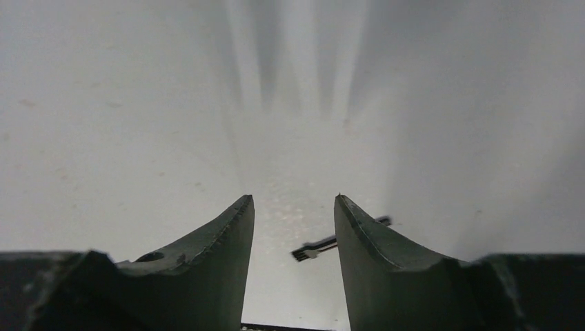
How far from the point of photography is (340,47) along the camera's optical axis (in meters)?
0.139

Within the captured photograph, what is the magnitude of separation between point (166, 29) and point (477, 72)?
0.492 ft

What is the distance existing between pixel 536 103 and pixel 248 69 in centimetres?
14.4

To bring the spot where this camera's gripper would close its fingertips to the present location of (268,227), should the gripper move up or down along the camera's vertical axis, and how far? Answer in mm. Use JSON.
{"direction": "down", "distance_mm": 27}

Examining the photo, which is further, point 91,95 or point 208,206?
point 208,206

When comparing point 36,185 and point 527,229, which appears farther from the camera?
point 36,185

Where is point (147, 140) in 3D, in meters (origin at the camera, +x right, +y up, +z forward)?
(-0.091, 0.016, 0.181)

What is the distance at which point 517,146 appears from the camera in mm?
160

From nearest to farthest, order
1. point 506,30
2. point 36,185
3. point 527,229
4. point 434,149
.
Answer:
1. point 506,30
2. point 434,149
3. point 527,229
4. point 36,185

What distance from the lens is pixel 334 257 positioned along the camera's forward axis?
0.754ft

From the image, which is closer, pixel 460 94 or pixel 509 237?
pixel 460 94

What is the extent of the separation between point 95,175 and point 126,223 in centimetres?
4.7

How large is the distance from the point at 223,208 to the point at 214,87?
89 millimetres

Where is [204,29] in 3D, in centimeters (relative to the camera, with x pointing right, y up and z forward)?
(-4.3, 6.5, 14.0)

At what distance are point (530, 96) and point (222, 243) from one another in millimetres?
158

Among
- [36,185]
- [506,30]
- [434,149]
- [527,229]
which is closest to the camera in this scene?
[506,30]

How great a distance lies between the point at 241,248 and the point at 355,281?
43mm

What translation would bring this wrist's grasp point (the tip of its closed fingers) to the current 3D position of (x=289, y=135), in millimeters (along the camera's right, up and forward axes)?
(-3, 35, 20)

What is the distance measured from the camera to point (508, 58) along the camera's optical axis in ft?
0.442

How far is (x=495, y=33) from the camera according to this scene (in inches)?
5.08

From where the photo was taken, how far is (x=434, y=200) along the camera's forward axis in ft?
0.614

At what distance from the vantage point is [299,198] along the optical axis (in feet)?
0.647

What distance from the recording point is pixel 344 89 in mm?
151

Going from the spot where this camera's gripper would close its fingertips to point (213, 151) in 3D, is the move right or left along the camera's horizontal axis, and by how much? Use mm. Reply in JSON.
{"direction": "left", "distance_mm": 49}

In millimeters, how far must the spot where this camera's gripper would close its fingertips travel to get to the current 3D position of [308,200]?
49

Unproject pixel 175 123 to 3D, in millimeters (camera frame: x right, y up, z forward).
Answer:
(-69, 25, 172)

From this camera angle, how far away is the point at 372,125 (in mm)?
161
